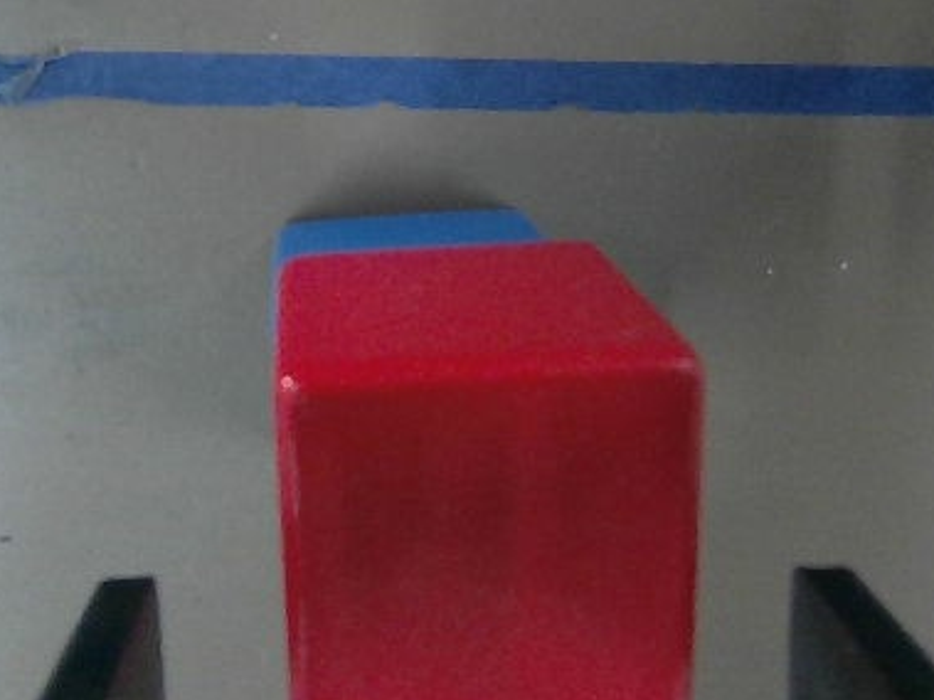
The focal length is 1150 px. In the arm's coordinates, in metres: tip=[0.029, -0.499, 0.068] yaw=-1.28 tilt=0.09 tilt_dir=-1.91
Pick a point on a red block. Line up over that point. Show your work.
Red block: pixel (481, 491)
Going straight down, the gripper lands at: (468, 607)
Offset right in the picture ≈ -0.001 m
Offset up in the picture ≈ 0.025 m
Picture right, in the arm's axes = (cos(yaw), sin(yaw)) = (cos(-1.28), sin(-1.28)) = (0.287, -0.958)
Picture up, in the arm's axes = (-sin(yaw), cos(yaw)) = (0.958, 0.287)
Move = offset right · picture right + offset up · picture up = -0.001 · (0.287, -0.958) + 0.025 · (0.958, 0.287) = (0.024, 0.008) m
New position = tip + move = (0.029, -0.499) + (0.024, 0.008) = (0.053, -0.491) m
Distance to move = √(0.024² + 0.008²) = 0.025 m
Lined up before the move (within 0.02 m)? 0.025 ≥ 0.02, so no
